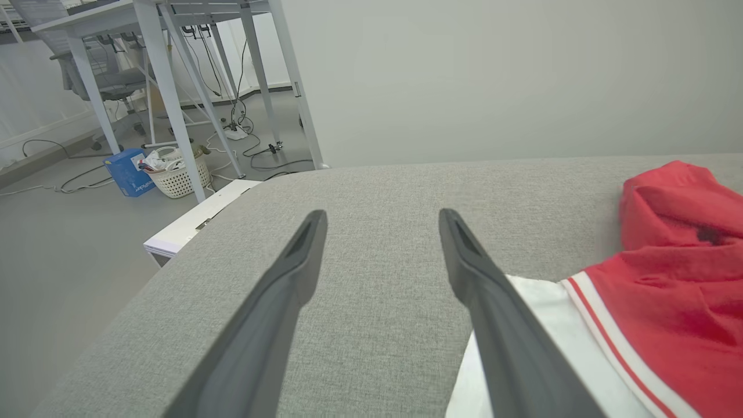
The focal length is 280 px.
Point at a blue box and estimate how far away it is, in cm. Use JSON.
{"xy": [132, 180], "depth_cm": 132.3}
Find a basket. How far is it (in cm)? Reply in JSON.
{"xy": [171, 180], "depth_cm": 122.2}
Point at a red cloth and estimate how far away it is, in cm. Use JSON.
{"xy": [669, 283], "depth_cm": 16.5}
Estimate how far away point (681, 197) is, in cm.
19.7
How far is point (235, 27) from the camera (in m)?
2.500
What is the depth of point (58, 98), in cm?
213.7
